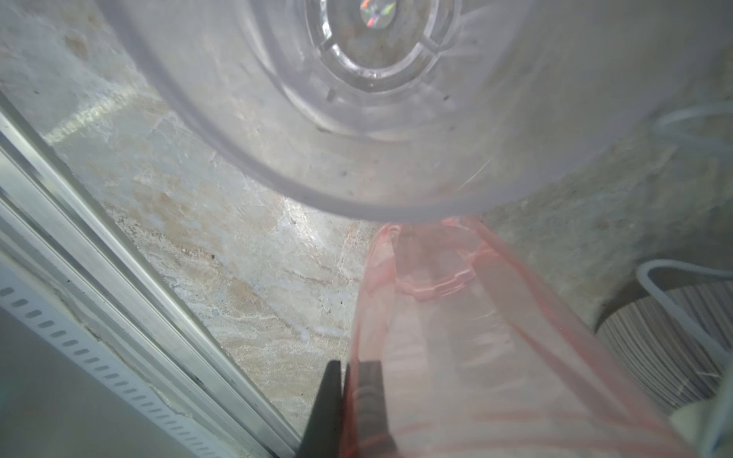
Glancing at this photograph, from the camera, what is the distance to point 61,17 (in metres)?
0.108

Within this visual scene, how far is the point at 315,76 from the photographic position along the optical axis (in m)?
0.114

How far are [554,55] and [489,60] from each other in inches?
1.02

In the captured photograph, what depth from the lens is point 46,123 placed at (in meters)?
0.130

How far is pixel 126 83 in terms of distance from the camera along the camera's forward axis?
0.389ft

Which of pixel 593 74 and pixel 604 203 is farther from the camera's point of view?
pixel 604 203

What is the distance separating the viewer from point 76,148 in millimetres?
135

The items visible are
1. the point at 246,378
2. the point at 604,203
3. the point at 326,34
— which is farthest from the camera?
the point at 246,378

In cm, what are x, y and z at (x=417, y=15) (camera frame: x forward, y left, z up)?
(10.1, -2.8, 7.9)

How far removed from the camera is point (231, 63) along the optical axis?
4.46 inches

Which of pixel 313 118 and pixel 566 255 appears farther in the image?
pixel 566 255

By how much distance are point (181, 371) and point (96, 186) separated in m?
0.160

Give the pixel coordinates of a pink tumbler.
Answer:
[456,337]

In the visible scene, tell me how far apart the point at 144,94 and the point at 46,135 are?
6.2cm

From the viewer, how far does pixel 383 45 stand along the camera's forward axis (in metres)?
0.107

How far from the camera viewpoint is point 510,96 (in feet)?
0.371

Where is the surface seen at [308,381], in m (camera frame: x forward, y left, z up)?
(0.221, 0.033, -0.123)

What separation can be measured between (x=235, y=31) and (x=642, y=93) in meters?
0.175
